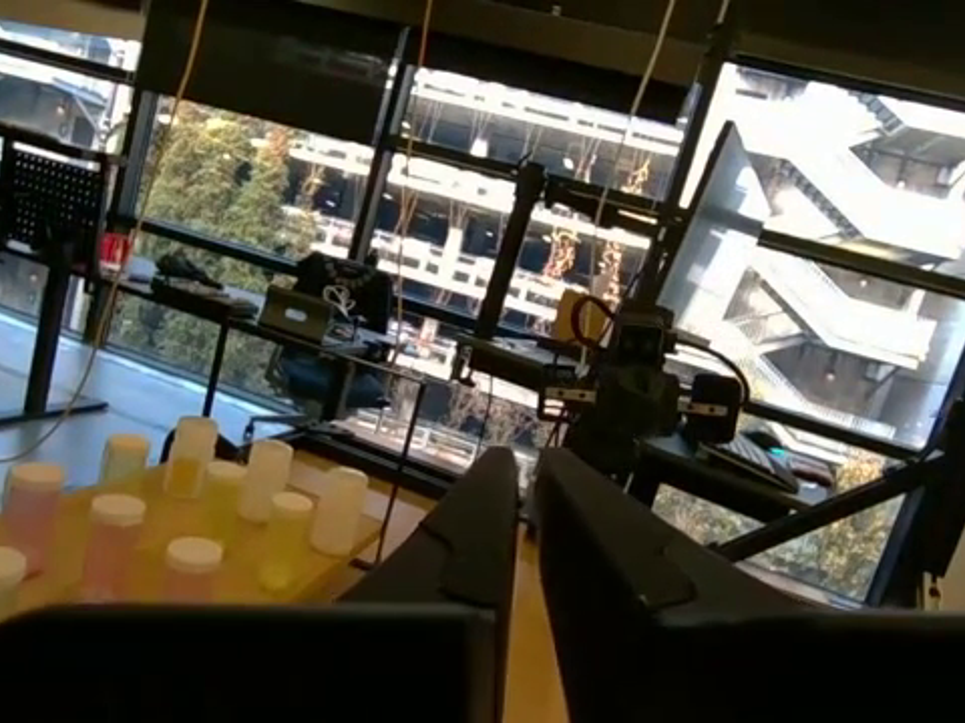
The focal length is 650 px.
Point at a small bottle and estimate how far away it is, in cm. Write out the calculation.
Pixel: (115, 509)
Edge pixels: (86, 545), (134, 551)
Size in the image = sqrt((134 - 86)^2 + (551 - 545)^2) = 48 px
Real size: about 2.5 cm
Distance from the camera = focal length * real size / size in the image = 650 * 2.5 / 48 = 33.9 cm
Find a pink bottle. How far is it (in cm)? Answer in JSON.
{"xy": [35, 478], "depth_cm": 36.0}
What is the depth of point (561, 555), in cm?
8.5
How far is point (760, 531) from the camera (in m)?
0.74
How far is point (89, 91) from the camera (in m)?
3.70
